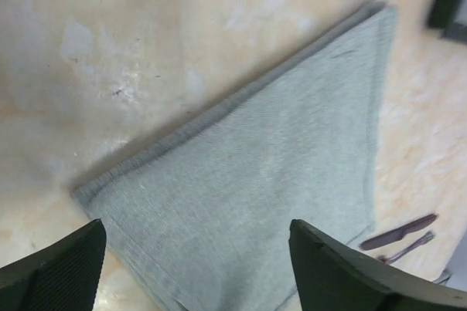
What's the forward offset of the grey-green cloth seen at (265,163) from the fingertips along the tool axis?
Roughly 9.0 cm.
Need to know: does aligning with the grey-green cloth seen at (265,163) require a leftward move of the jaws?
No.
